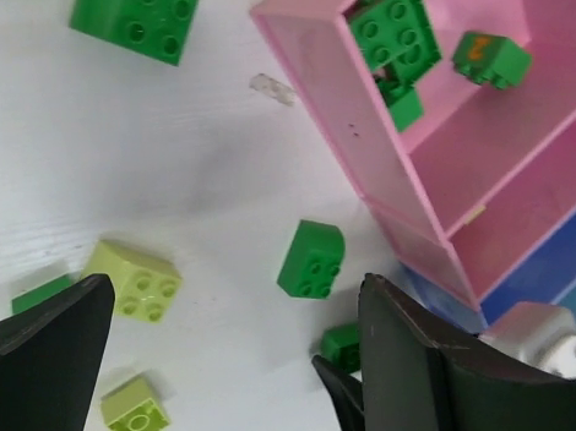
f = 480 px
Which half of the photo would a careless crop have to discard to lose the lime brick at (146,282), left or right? left
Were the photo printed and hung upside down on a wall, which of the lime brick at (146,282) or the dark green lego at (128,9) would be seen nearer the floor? the dark green lego
